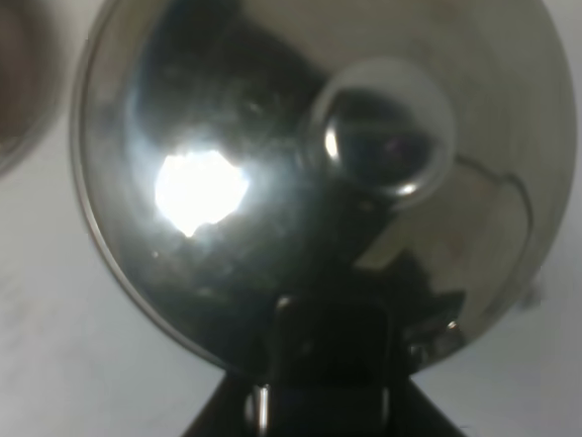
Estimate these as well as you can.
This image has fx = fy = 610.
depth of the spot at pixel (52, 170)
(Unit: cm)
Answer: 22.1
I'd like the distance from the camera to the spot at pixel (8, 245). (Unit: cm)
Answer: 21.5
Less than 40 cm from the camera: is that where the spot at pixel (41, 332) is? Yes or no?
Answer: Yes
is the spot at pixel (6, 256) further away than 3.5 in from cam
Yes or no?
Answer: Yes
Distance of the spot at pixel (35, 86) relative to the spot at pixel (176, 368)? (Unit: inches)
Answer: 4.5
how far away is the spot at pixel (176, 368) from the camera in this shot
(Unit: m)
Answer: 0.222
